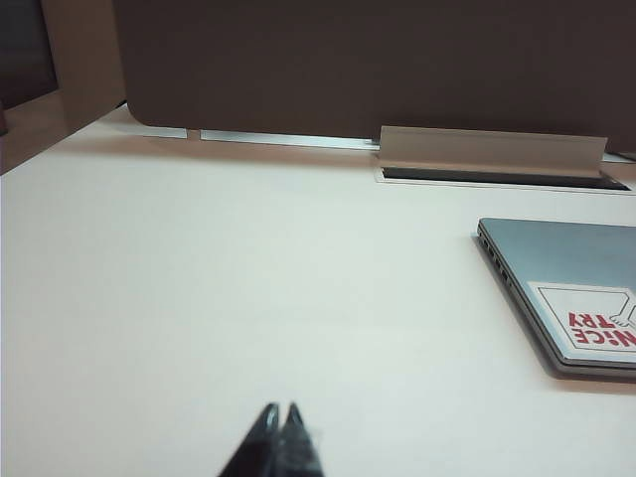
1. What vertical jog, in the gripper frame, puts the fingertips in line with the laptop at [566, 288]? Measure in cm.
Down: 15.0 cm.
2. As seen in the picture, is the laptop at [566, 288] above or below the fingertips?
Above.
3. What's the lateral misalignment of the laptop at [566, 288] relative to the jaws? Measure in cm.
Right: 21.6 cm.
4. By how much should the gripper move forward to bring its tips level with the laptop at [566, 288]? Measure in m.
0.263 m.
